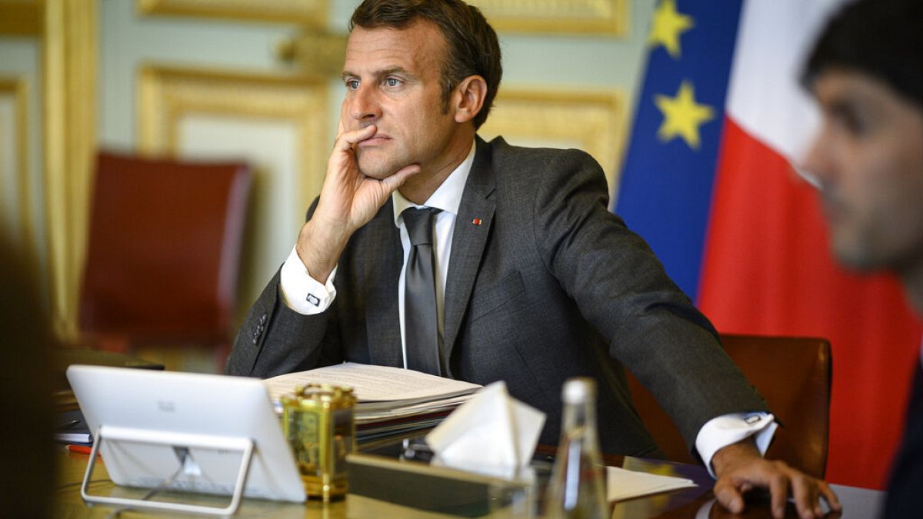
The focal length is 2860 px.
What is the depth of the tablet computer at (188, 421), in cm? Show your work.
Opposite edges: (69, 366), (305, 501)
Real size ~ 28.0 cm
Size in the image = sqrt((305 - 69)**2 + (501 - 366)**2) = 272 px
Distance = focal length * real size / size in the image = 2860 * 28.0 / 272 = 294.4 cm
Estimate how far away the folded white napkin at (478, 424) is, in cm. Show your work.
Opposite edges: (446, 467), (521, 402)
Real size ~ 9.9 cm
Size in the image = sqrt((521 - 446)**2 + (467 - 402)**2) = 99 px
Distance = focal length * real size / size in the image = 2860 * 9.9 / 99 = 286.0 cm
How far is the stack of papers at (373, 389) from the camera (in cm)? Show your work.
Opposite edges: (264, 381), (464, 403)
Real size ~ 21.7 cm
Size in the image = sqrt((464 - 264)**2 + (403 - 381)**2) = 201 px
Distance = focal length * real size / size in the image = 2860 * 21.7 / 201 = 308.8 cm
